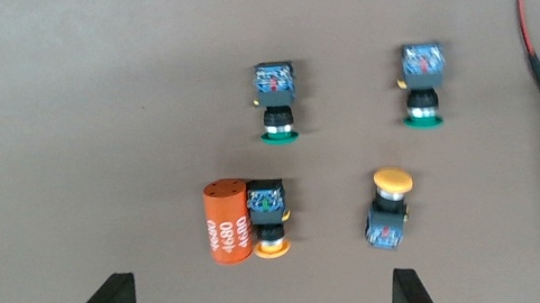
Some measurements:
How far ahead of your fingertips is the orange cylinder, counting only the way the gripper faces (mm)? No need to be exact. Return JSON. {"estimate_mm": 273}
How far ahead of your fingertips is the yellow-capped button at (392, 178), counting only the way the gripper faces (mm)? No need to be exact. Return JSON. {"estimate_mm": 264}
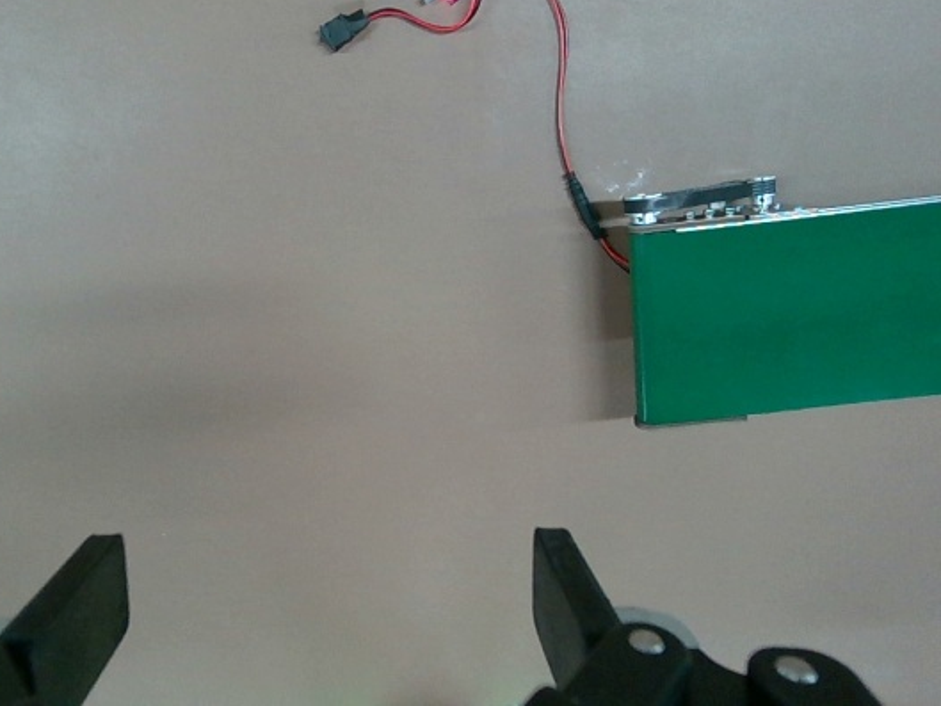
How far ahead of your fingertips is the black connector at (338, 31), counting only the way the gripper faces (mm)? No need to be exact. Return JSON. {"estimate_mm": 383}
